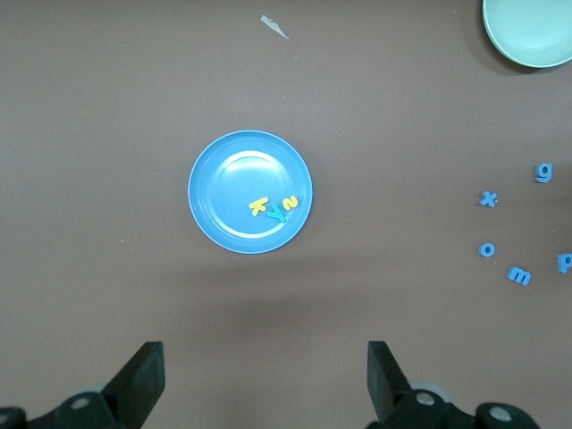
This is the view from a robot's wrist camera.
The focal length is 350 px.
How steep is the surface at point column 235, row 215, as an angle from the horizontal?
2 degrees.

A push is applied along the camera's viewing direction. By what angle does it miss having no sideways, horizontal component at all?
6 degrees.

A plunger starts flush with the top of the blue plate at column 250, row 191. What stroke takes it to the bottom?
2 cm.

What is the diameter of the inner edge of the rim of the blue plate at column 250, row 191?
19 cm.

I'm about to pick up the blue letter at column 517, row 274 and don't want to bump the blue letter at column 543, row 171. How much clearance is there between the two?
15 cm.

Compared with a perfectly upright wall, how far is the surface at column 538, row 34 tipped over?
89 degrees.

